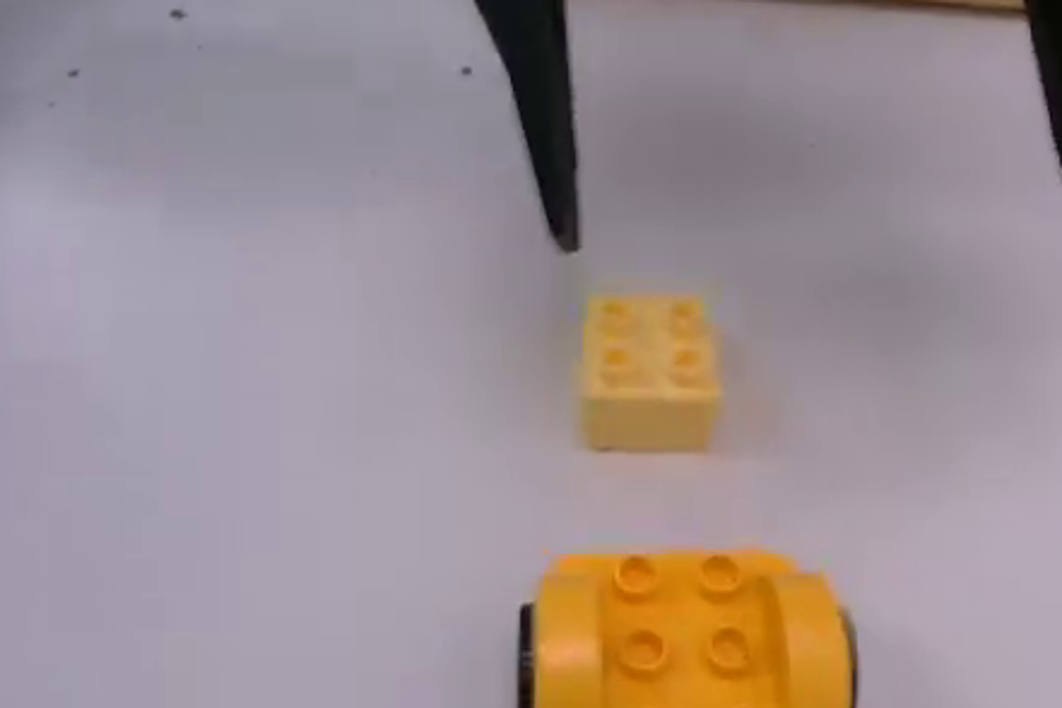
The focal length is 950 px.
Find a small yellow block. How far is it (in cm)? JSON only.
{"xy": [651, 393], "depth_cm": 21.5}
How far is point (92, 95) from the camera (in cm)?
29.8
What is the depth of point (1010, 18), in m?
0.402
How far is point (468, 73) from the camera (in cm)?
32.8
